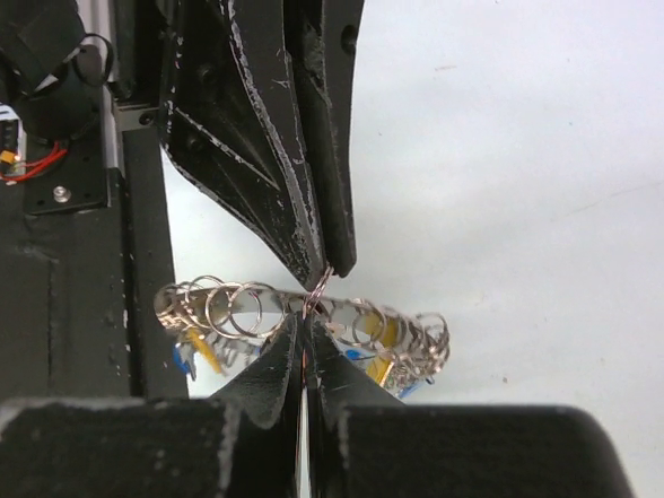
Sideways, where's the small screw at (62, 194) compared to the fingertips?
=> left 21.9 cm
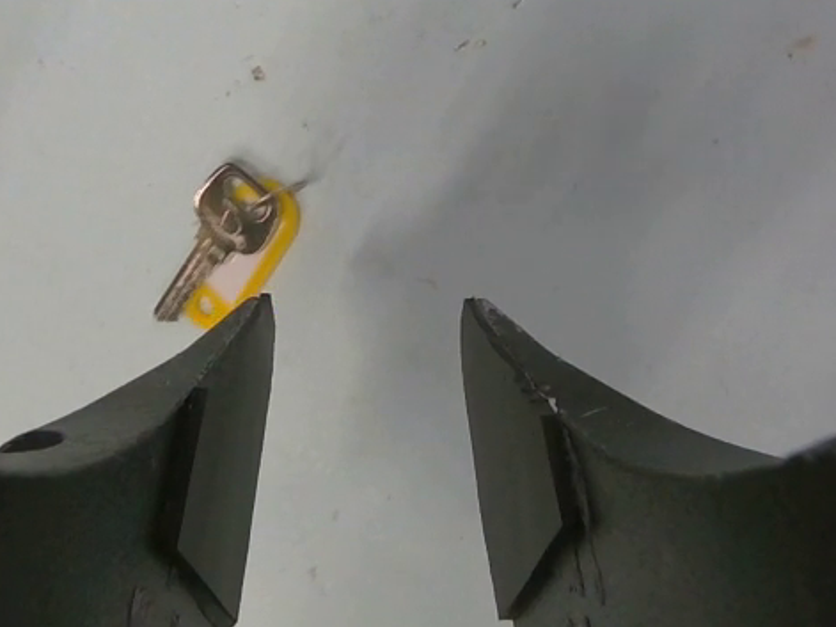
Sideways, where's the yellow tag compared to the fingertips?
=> left 3.8 cm
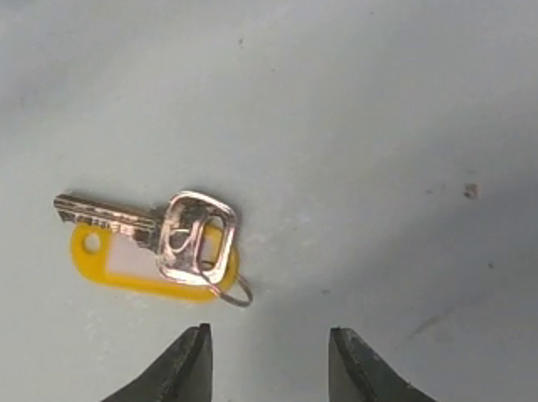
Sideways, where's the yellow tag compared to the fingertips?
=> left 4.7 cm
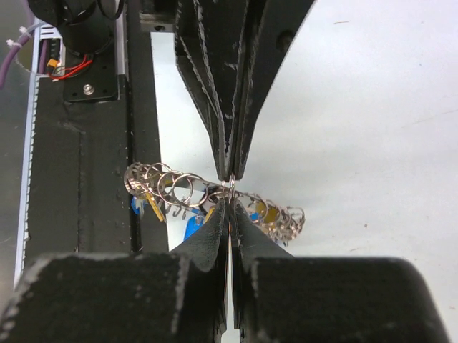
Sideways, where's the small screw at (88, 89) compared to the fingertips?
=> left 19.8 cm
